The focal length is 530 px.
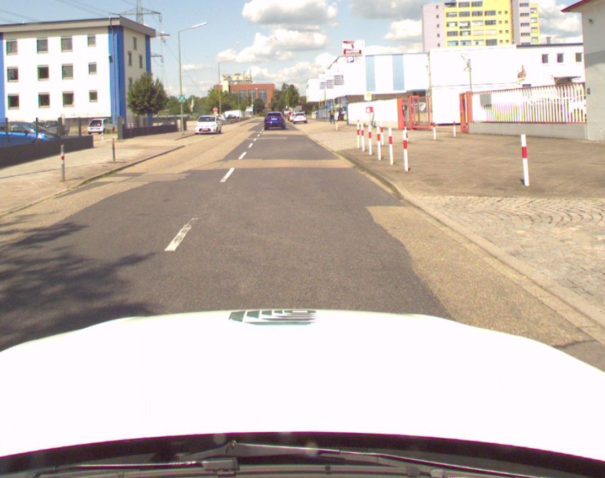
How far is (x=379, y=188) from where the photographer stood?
37.6ft

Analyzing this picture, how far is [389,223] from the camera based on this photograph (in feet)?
26.2

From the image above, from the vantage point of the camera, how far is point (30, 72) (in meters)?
54.8

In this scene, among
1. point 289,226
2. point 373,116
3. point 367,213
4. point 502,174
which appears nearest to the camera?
point 289,226

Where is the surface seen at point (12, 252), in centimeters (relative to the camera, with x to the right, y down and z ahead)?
(-364, 17, 666)

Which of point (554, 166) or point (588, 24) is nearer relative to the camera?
point (554, 166)

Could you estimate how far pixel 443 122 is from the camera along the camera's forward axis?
3972 cm

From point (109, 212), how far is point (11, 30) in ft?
185

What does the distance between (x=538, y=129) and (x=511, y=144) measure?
240 cm

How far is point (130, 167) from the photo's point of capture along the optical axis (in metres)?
17.3

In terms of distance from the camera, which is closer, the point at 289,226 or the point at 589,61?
the point at 289,226

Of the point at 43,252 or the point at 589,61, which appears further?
the point at 589,61

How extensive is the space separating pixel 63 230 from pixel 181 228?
184cm

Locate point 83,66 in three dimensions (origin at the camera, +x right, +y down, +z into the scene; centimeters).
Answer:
(-2405, -1816, 5444)

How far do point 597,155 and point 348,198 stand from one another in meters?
8.39

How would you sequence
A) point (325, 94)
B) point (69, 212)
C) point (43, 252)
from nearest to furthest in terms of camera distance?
point (43, 252) → point (69, 212) → point (325, 94)

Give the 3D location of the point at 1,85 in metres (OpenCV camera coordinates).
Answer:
(-33.66, -16.38, 55.28)

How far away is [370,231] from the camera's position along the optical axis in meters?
7.48

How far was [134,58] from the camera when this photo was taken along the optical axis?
194 ft

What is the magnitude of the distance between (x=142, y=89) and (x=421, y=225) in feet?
146

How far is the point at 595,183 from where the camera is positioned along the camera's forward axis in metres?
9.82

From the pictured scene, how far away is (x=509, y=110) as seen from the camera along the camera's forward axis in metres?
22.8

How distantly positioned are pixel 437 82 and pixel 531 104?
18917 mm
